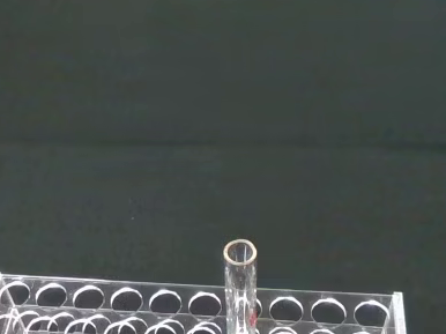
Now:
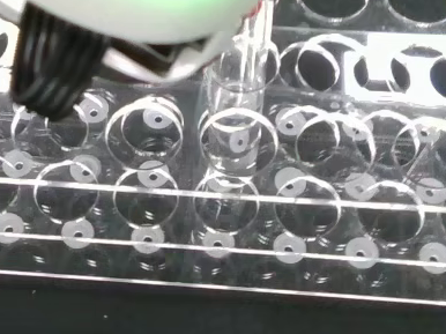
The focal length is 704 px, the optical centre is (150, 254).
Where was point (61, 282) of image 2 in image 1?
out of view
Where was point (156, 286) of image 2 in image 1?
out of view
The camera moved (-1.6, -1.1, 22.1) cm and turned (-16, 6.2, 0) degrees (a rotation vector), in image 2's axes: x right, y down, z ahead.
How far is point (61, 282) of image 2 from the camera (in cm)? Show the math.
Match in image 1: out of view, so can't triangulate
Depth by eye: about 24.0 cm
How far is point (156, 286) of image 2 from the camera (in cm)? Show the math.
Match in image 1: out of view, so can't triangulate
Depth by eye: about 23.9 cm
